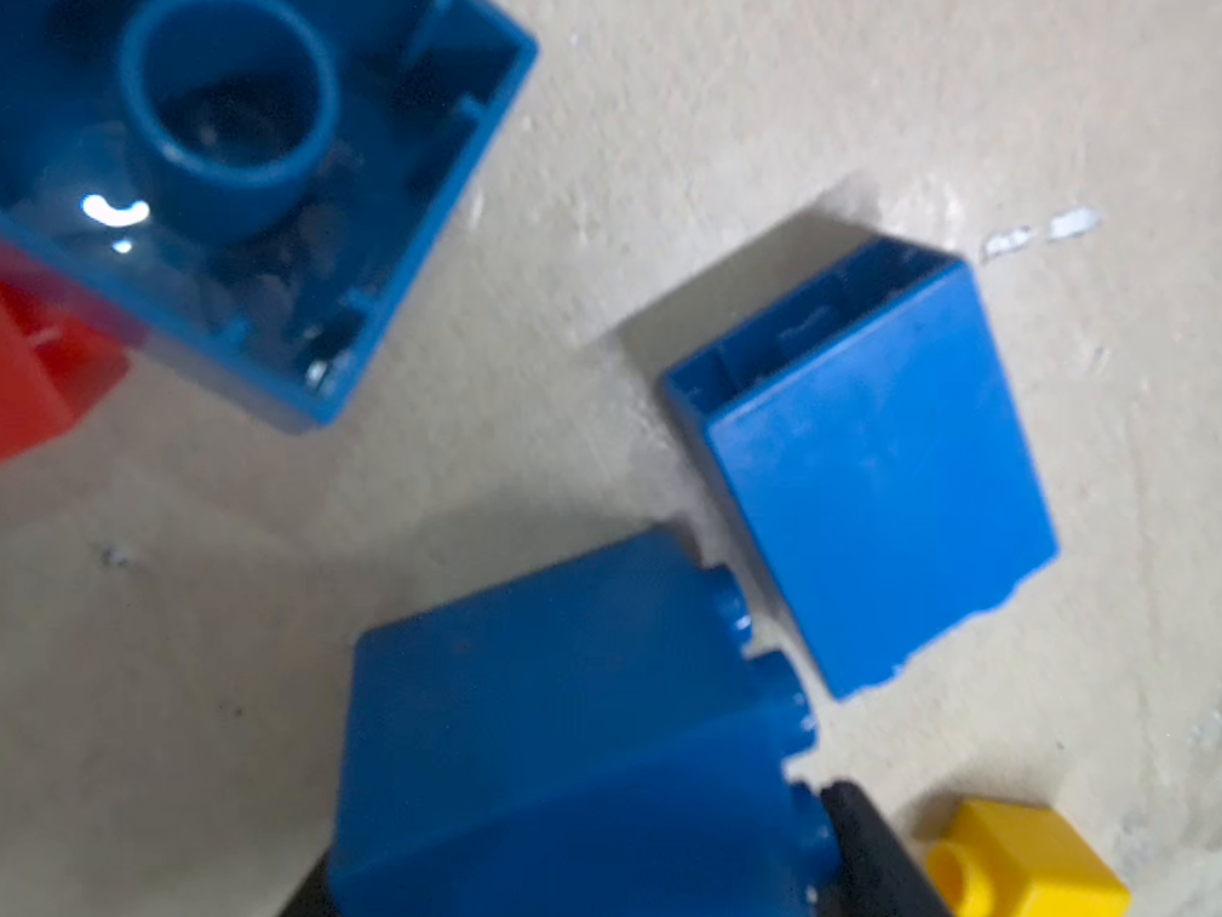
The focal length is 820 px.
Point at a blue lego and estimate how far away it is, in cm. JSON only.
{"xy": [847, 402], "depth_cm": 8.3}
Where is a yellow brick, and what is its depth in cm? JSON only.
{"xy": [1032, 892], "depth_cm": 11.1}
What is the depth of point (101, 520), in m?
0.085
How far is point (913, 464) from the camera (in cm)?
8.7
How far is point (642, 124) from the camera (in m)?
0.087
